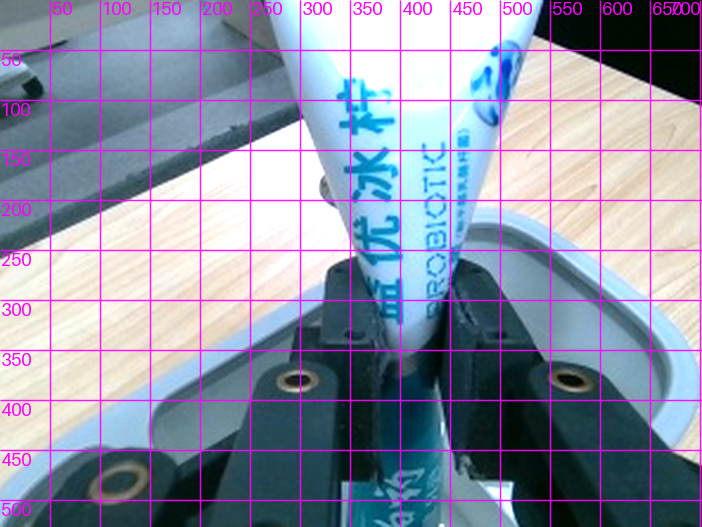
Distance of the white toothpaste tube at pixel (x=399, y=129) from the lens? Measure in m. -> It's about 0.07 m away.
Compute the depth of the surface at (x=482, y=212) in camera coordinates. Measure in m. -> Around 0.15 m.
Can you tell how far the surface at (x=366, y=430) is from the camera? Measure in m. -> Its depth is about 0.08 m.
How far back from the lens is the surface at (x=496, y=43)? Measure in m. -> It's 0.07 m away.
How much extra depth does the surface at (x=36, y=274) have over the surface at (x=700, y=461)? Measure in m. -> Roughly 0.08 m farther from the camera.
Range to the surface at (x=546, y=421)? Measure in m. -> Around 0.07 m.
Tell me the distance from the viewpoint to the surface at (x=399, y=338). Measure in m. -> Looks like 0.09 m.
